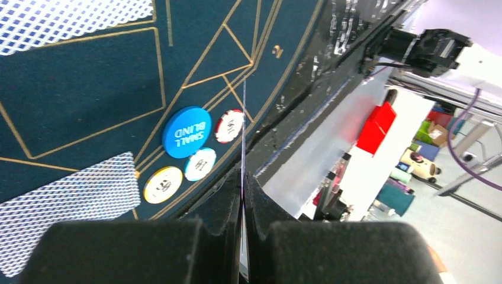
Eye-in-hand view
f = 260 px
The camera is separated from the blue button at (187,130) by 8.8 inches.
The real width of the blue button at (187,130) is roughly 1.9 inches.
